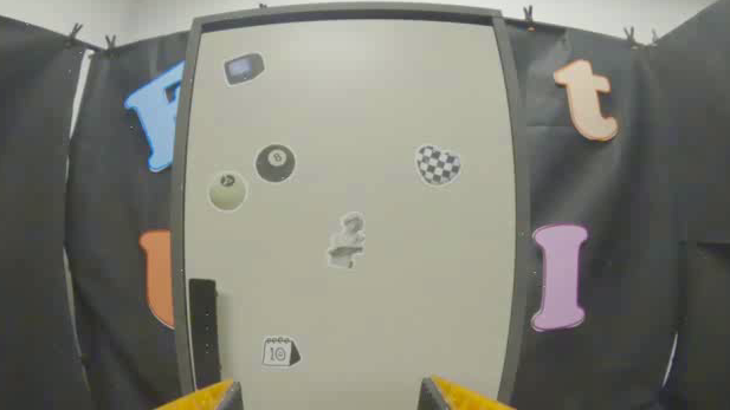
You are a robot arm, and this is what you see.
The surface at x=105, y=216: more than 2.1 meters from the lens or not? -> No.
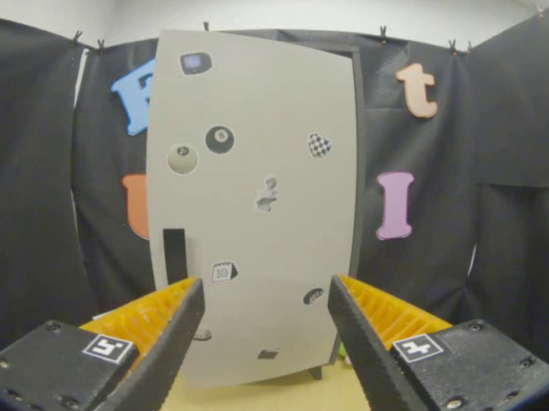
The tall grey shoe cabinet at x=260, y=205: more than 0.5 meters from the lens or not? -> No.
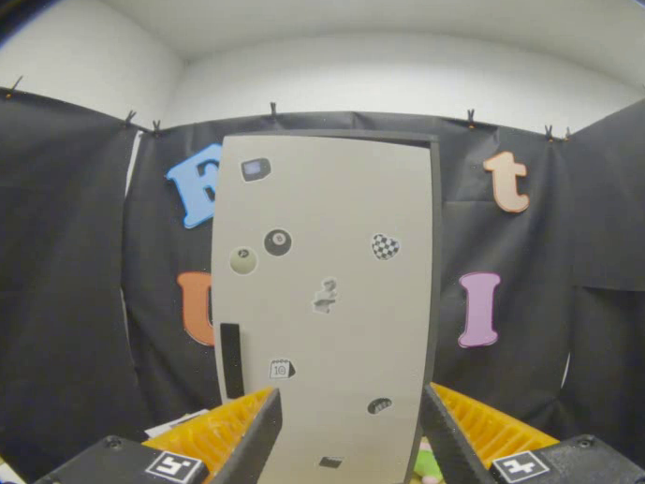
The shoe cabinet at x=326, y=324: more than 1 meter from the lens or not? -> No.
